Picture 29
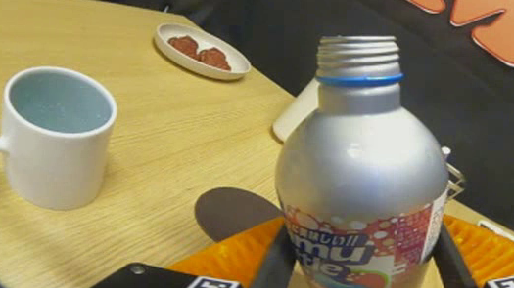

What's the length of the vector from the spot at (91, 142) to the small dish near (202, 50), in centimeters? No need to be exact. The distance separating the spot at (91, 142) and the small dish near (202, 50) is roughly 46 centimeters.
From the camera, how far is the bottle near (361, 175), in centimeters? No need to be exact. From the viewpoint of this photo, the bottle near (361, 175) is 9 centimeters away.
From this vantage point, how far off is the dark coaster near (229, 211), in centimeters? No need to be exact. The camera is separated from the dark coaster near (229, 211) by 31 centimeters.
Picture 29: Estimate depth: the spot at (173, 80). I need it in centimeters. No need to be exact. The distance from the camera to the spot at (173, 80) is 48 centimeters.
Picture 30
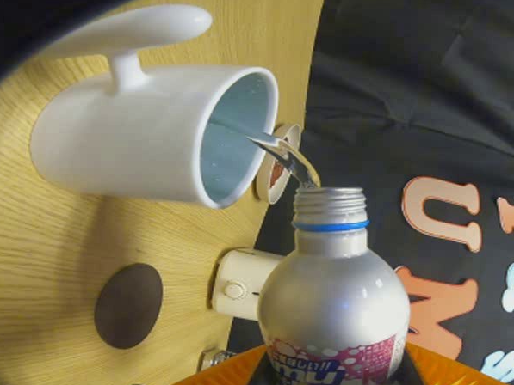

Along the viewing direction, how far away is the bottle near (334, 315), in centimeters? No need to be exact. In this image, the depth of the bottle near (334, 315) is roughly 8 centimeters.
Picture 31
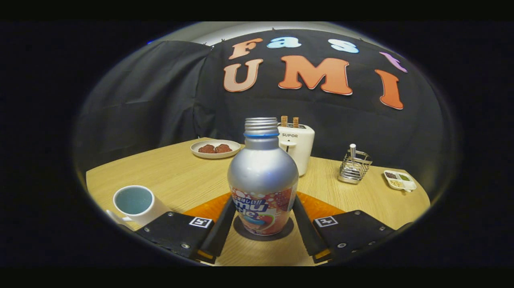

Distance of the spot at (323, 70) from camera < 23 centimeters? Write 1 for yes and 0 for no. 0
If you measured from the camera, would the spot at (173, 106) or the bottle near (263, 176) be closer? Weighing the spot at (173, 106) against the bottle near (263, 176) for camera distance, the nearer is the bottle near (263, 176).
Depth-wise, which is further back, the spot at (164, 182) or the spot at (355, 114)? Seen from the camera, of the spot at (164, 182) and the spot at (355, 114) the further one is the spot at (355, 114).
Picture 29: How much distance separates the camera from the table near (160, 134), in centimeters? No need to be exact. Seen from the camera, the table near (160, 134) lies at a depth of 35 centimeters.
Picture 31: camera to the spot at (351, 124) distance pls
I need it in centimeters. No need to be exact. The camera sees the spot at (351, 124) at a depth of 57 centimeters.
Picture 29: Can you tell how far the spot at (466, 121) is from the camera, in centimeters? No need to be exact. The camera sees the spot at (466, 121) at a depth of 69 centimeters.
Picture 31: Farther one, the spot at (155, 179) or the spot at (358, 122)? Of the spot at (155, 179) and the spot at (358, 122), the one sitting further away is the spot at (358, 122).
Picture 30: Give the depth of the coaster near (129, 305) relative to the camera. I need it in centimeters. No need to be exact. Relative to the camera, the coaster near (129, 305) sits at a depth of 22 centimeters.
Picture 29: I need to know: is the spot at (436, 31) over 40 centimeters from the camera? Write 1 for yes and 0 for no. 1
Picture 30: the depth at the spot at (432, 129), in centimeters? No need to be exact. The camera sees the spot at (432, 129) at a depth of 89 centimeters.
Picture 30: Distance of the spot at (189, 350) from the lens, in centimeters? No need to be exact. The depth at the spot at (189, 350) is 38 centimeters.
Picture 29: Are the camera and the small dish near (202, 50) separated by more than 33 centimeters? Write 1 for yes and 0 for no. 1
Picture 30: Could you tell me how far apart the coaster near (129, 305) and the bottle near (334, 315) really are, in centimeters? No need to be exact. The coaster near (129, 305) and the bottle near (334, 315) sit about 21 centimeters from each other.
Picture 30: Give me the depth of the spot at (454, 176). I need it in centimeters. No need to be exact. The depth of the spot at (454, 176) is 82 centimeters.
